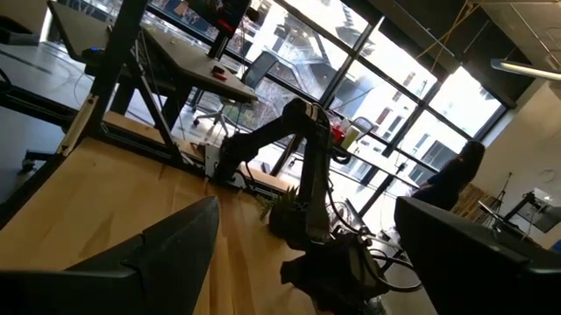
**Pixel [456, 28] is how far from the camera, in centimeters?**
384 centimeters

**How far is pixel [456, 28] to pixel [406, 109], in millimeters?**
1255 millimeters

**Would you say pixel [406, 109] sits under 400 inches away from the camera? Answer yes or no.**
yes

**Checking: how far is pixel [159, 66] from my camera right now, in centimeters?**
119 centimeters

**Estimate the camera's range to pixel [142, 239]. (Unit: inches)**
3 inches

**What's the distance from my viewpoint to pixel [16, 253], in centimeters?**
39 centimeters

